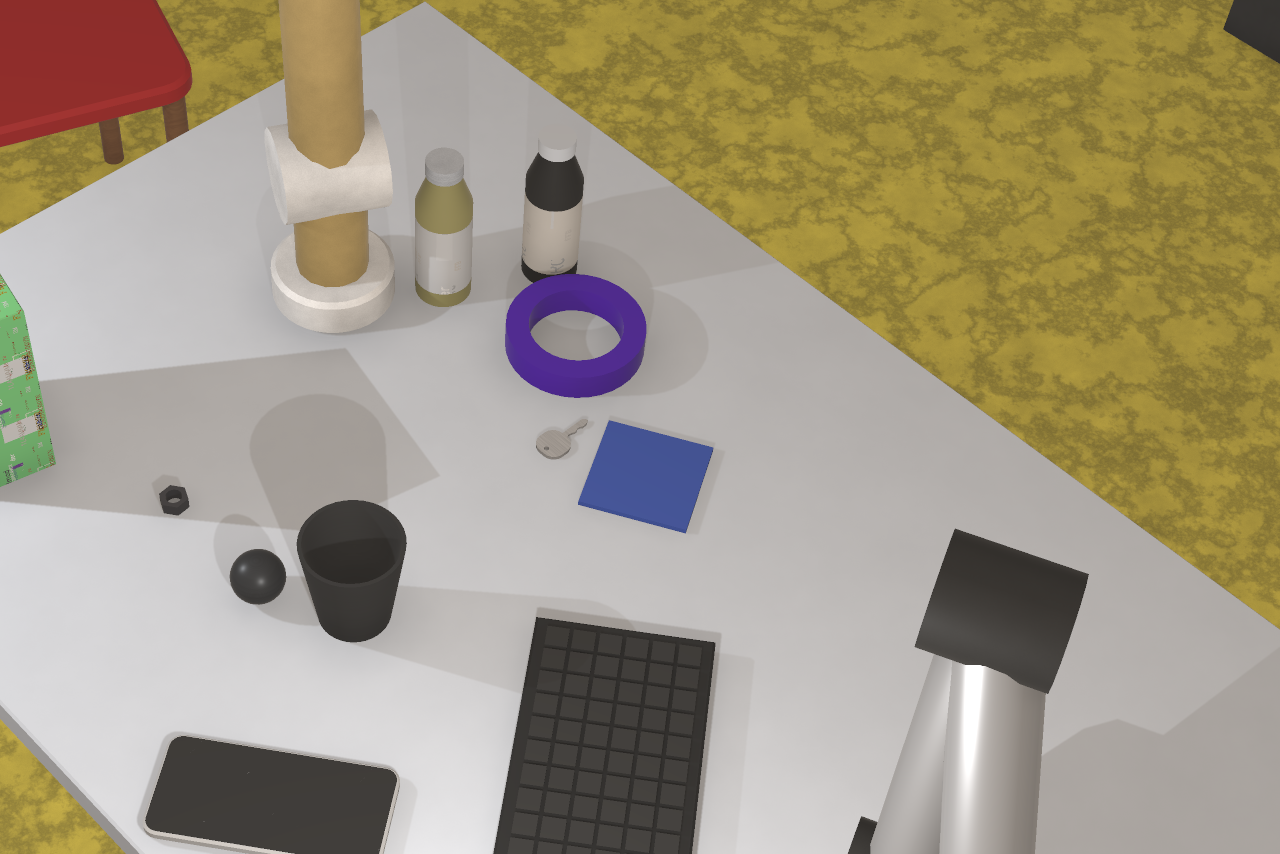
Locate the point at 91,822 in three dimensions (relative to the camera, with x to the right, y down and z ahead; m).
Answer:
(-0.614, 0.443, 2.367)

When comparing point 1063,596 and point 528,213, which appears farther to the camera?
point 528,213

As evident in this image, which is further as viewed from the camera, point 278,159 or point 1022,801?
point 278,159

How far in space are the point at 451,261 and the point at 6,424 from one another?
1.207ft

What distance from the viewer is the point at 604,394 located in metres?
1.672

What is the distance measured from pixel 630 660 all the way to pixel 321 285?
0.413 meters

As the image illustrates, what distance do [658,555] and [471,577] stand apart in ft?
0.461

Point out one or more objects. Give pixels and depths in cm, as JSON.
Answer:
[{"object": "phone", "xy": [269, 800], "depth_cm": 140.8}, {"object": "key", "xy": [557, 441], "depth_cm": 163.3}]

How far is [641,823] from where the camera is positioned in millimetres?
1410

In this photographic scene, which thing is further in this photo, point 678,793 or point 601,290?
point 601,290

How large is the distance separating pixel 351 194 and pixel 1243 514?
5.227ft

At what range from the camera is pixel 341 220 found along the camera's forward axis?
162.2 centimetres

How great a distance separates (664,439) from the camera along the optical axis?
164.1 cm

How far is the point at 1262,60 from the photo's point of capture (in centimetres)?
339.9

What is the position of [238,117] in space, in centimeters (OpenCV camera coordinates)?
(-35.0, -27.0, 184.3)

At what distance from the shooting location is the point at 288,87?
1537 millimetres

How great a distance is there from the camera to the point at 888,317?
2967 mm

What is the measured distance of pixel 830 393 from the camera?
66.59 inches
